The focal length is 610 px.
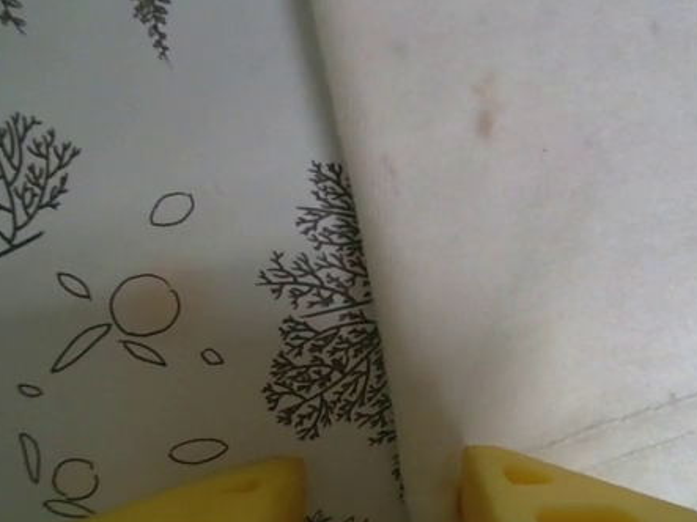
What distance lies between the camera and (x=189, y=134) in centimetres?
8.1

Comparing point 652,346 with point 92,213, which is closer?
point 92,213

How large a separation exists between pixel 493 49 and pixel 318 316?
4.8 centimetres

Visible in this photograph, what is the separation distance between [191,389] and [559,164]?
0.213ft

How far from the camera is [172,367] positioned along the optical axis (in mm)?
84

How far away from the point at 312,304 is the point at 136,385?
2.6cm

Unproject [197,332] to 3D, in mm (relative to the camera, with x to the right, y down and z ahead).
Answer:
(-21, 10, 84)

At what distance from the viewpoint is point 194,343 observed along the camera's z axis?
0.278ft

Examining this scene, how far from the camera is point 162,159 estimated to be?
0.264 ft

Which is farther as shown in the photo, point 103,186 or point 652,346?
point 652,346

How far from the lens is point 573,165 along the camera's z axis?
0.096 meters

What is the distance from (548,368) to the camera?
9.9 cm

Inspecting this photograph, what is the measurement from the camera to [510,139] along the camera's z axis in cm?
9.3

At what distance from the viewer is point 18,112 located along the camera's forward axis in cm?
7.6

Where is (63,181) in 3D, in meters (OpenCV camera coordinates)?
(-0.036, -0.010, 0.078)

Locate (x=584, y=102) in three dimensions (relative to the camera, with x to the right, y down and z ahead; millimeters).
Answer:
(37, -25, 94)

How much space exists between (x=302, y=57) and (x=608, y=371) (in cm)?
7.1

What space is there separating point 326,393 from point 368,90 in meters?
0.044

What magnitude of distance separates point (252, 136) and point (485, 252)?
0.128 ft

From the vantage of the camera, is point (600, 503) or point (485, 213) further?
point (485, 213)

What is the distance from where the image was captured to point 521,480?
0.080 m
